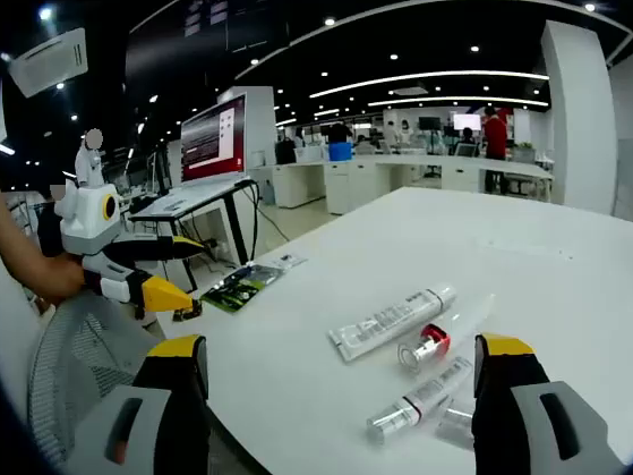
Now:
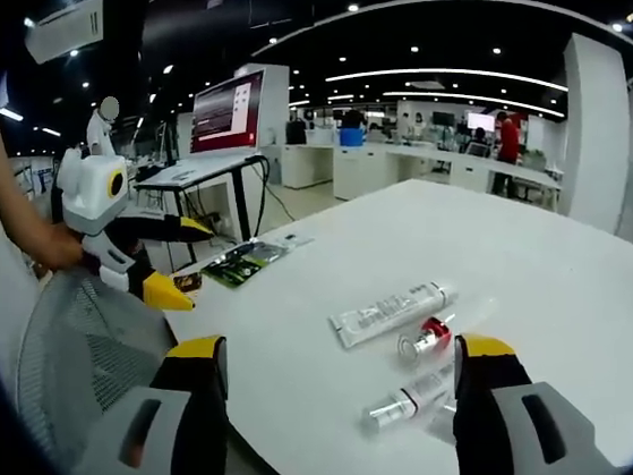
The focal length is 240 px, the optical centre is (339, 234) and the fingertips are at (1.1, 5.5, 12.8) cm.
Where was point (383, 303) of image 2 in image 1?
[380, 314]
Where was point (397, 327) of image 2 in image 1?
[396, 337]
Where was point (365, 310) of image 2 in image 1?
[363, 322]
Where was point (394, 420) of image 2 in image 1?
[399, 427]
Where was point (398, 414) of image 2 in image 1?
[402, 421]
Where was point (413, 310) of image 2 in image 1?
[410, 318]
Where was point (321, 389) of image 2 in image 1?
[324, 403]
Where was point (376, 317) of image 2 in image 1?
[374, 330]
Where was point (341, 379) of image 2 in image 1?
[343, 392]
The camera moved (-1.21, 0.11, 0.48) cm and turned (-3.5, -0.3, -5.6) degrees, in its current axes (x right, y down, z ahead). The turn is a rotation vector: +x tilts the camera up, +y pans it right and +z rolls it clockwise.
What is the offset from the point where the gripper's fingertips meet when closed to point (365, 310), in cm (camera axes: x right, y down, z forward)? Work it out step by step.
Same point in image 1: (363, 322)
Lens distortion: small
Without the rotation = (363, 322) rotated by (3.5, 0.3, 5.6) degrees = (356, 308)
Shift in x = 356 - 365 = -9 px, too small to triangulate
Estimated depth: about 31.8 cm
Right of the camera: about 3.5 cm
Down from the camera: about 10.3 cm
Offset = (right, down, depth) - fingertips = (3.5, 10.3, 31.8) - (1.1, 5.5, 12.8) = (2.4, 4.8, 19.0) cm
Between the fingers? no
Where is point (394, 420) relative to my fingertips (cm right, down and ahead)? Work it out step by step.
Same point in image 1: (399, 427)
Lens distortion: too large to triangulate
Estimated depth: about 16.1 cm
Right of the camera: about 4.9 cm
Down from the camera: about 16.3 cm
Offset = (right, down, depth) - fingertips = (4.9, 16.3, 16.1) - (1.1, 5.5, 12.8) = (3.8, 10.8, 3.3) cm
Between the fingers? no
